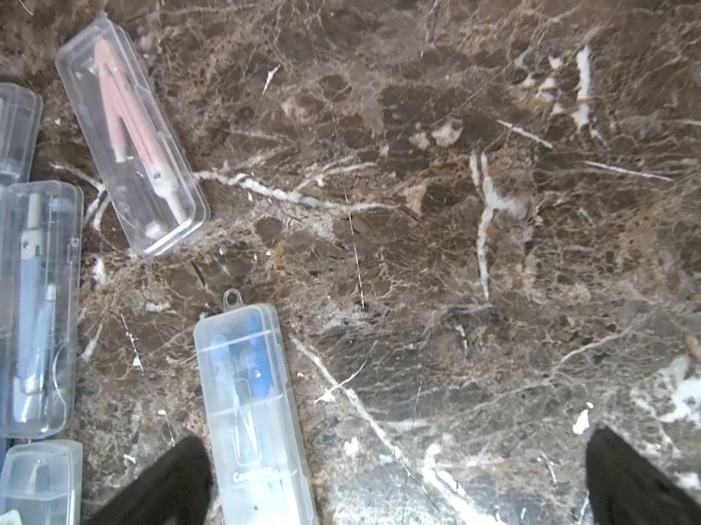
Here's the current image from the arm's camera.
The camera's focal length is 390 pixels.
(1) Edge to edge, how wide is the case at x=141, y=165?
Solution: In reality, the case at x=141, y=165 is 1.9 in wide.
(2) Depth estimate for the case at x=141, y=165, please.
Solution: The depth at the case at x=141, y=165 is 8.9 in.
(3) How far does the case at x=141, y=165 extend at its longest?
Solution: The actual length of the case at x=141, y=165 is close to 5.5 in.
